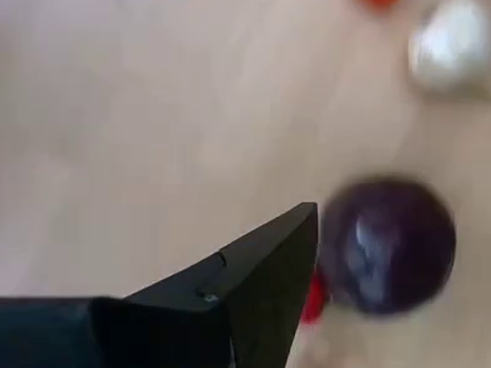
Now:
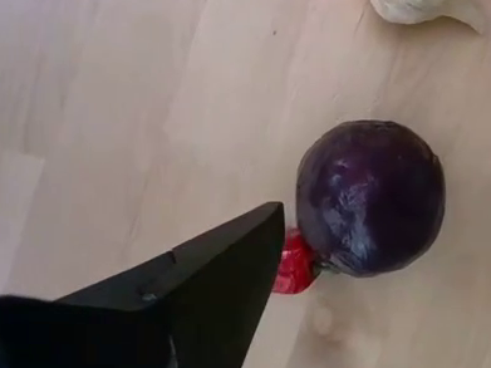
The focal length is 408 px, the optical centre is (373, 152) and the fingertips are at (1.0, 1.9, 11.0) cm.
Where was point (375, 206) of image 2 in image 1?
[393, 255]
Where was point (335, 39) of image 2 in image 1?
[370, 90]
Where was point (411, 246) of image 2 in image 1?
[420, 293]
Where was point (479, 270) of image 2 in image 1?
[473, 320]
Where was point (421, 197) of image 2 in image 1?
[436, 254]
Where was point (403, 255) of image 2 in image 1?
[412, 300]
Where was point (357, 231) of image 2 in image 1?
[373, 275]
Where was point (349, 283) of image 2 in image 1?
[353, 324]
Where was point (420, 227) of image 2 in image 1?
[431, 281]
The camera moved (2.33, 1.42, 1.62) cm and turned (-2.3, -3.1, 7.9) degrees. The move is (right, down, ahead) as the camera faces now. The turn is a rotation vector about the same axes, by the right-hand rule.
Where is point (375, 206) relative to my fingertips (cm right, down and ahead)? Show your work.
Match in image 1: (393, 255)
Lens distortion: small
Without the rotation = (393, 255) rotated by (2.3, 3.1, -7.9) degrees = (428, 233)
Parallax in x = 428 - 375 = 53 px
Pixels from centre = 428 - 373 = 55 px
Depth = (focal length * move right - pixels from centre * move ahead) / parallax = (408 * 2.33 - 55 * 1.62) / 53 = (950.64 - 89.1) / 53 = 861.54 / 53 = 16.3 cm
Right of the camera = (x - centre x) * depth / focal length = (375 - 373) * 16.3 / 408 = 0.1 cm
Down from the camera = (y - centre y) * depth / focal length = (206 - 152) * 16.3 / 408 = 2.2 cm
Offset = (right, down, depth) - fingertips = (0.1, 2.2, 16.3) - (1.0, 1.9, 11.0) = (-0.9, 0.3, 5.3) cm
Is that point where the fingertips would close? no
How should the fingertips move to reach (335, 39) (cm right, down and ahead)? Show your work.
Match in image 1: (370, 90)
Lens distortion: small
Without the rotation = (370, 90) rotated by (2.3, 3.1, -7.9) degrees = (382, 73)
Parallax in x = 382 - 335 = 47 px
Pixels from centre = 382 - 373 = 9 px
Depth = (focal length * move right - pixels from centre * move ahead) / parallax = (408 * 2.33 - 9 * 1.62) / 47 = (950.64 - 14.58) / 47 = 936.06 / 47 = 19.9 cm
Right of the camera = (x - centre x) * depth / focal length = (335 - 373) * 19.9 / 408 = -1.9 cm
Down from the camera = (y - centre y) * depth / focal length = (39 - 152) * 19.9 / 408 = -5.5 cm
Offset = (right, down, depth) - fingertips = (-1.9, -5.5, 19.9) - (1.0, 1.9, 11.0) = (-2.9, -7.4, 8.9) cm
Is that point where the fingertips would close? no
